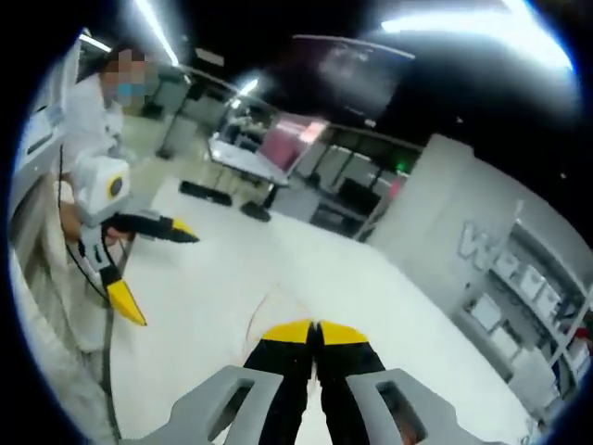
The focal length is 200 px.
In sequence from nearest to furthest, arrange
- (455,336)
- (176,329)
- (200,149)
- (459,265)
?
1. (176,329)
2. (455,336)
3. (459,265)
4. (200,149)

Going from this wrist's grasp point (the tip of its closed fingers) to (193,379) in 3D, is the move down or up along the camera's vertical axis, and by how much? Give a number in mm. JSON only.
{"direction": "down", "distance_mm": 97}

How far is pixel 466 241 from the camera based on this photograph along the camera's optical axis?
2.020 meters

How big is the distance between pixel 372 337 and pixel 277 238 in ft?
1.187

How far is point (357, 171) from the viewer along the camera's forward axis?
3942 millimetres

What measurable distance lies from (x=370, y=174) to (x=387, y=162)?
1.455ft

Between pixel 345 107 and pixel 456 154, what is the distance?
268.7 centimetres

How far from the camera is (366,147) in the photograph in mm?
3848

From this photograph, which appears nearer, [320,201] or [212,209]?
[212,209]

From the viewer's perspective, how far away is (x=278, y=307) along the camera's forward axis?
1.030ft

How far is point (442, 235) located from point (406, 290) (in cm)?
204.4

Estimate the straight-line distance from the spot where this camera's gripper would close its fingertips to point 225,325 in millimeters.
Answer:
169

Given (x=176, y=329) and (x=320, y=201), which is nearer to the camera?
(x=176, y=329)

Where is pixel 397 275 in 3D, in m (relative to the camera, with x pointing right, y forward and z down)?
(0.469, 0.948, 0.238)

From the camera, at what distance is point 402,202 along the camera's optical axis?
8.734 feet

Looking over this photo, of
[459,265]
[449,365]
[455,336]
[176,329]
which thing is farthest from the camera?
[459,265]

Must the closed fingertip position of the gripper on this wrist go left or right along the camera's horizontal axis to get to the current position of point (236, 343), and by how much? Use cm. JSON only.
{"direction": "left", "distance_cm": 10.3}

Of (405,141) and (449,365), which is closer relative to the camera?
(449,365)

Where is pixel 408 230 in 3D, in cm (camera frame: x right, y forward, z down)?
(139.3, 253.0, -0.4)

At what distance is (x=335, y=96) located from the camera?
549 mm

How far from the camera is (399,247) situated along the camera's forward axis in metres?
2.572

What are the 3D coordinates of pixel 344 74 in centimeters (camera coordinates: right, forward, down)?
(12.3, 52.2, -54.7)

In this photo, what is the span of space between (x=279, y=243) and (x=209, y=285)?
280 millimetres

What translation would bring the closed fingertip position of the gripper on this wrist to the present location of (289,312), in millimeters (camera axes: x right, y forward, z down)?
(-45, 189, 86)

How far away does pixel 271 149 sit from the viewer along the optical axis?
744 mm

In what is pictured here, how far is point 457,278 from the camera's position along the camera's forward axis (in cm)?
199.6

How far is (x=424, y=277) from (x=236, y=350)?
273.8 centimetres
